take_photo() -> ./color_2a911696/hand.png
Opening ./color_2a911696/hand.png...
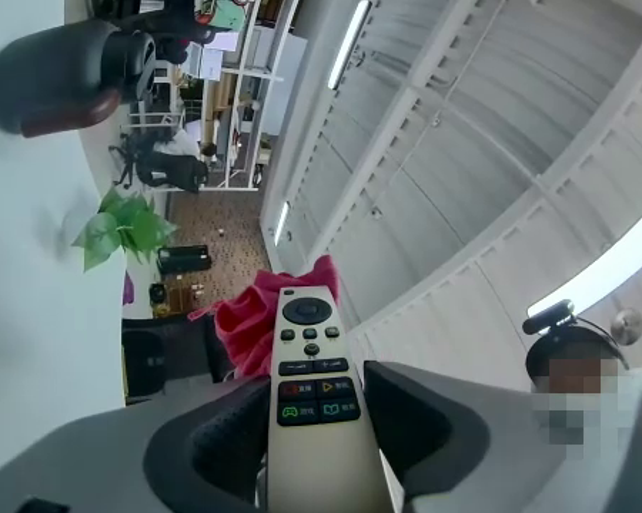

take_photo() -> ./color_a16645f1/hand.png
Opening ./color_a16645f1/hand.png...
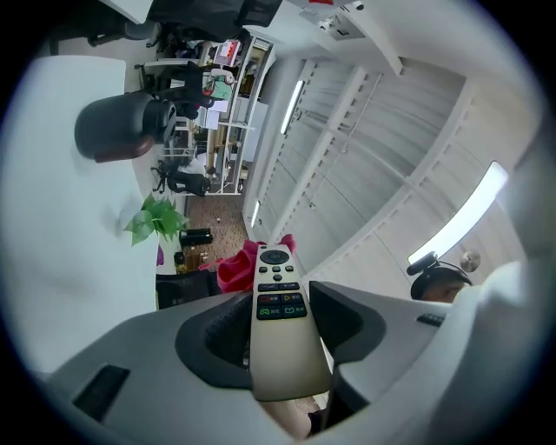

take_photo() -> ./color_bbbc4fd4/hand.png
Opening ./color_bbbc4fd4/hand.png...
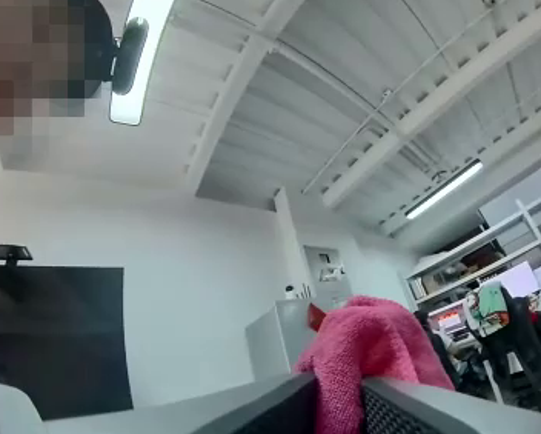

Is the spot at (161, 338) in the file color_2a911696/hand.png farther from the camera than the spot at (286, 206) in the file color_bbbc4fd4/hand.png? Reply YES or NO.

NO.

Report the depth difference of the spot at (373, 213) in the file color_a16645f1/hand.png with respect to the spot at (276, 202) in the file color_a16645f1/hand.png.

-2.19 m.

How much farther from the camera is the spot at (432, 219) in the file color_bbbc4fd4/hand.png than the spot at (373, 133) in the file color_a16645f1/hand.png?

1.69 m.

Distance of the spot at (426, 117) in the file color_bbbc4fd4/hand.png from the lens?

1.72 m.

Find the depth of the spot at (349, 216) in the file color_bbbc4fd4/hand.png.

3.15 m.

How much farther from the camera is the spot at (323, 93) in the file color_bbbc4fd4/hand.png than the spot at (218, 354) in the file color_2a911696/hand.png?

0.80 m.

